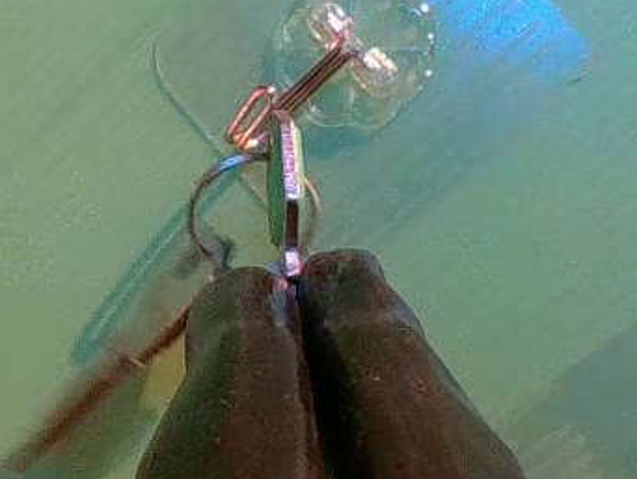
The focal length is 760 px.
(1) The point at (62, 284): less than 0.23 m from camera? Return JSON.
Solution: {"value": true}
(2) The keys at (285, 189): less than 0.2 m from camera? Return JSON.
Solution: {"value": true}
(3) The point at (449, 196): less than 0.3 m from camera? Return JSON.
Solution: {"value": true}
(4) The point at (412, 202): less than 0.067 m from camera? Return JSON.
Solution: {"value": false}
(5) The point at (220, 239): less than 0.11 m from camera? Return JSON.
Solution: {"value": false}
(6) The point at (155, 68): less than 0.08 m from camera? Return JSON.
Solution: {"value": false}
